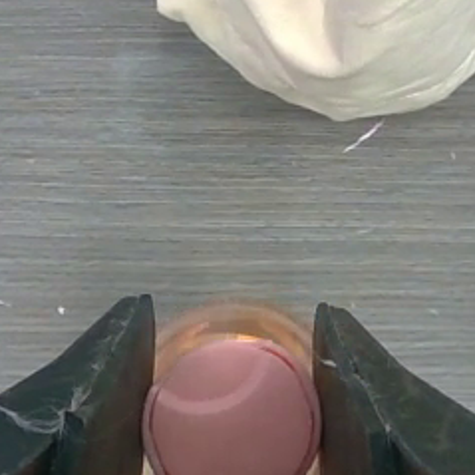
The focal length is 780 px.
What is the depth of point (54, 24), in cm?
38.3
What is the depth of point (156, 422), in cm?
11.7
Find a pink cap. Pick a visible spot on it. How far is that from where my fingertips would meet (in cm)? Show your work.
Where the fingertips would meet: pixel (229, 320), depth ≈ 14.9 cm
Pink cap: pixel (233, 412), depth ≈ 11.7 cm
Ahead = object depth − fingertip depth = 11.7 − 14.9 = -3.2 cm
Right of the fingertips ≈ 0.1 cm
Down from the fingertips ≈ 1.0 cm
Total distance = √(ahead² + right² + down²) = √((-3.2)² + 0.1² + 1.0²) = 3.4 cm
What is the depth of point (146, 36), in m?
0.38
